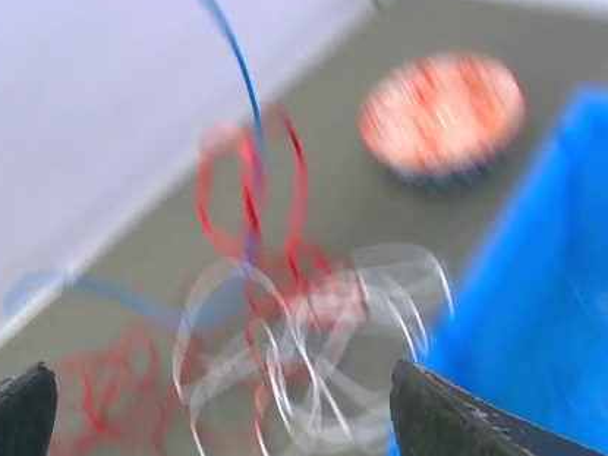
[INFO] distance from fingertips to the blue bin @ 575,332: 30.1 cm
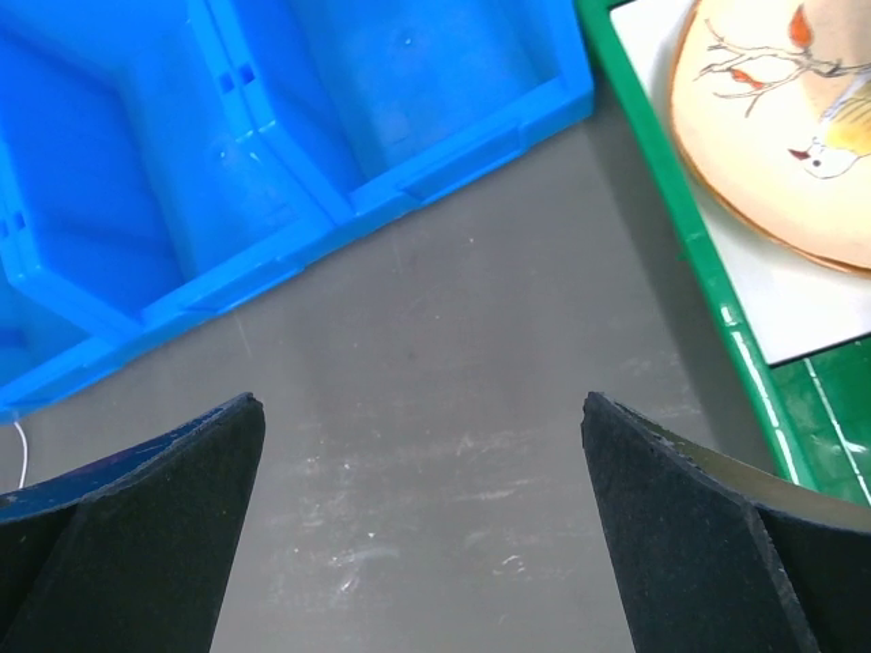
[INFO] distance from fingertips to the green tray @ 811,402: 24.0 cm
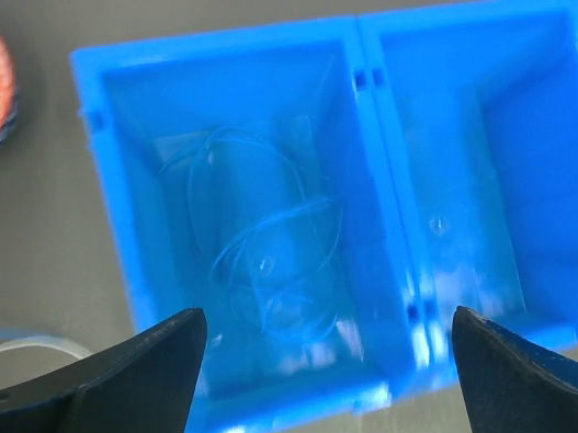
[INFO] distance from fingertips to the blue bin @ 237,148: 22.6 cm
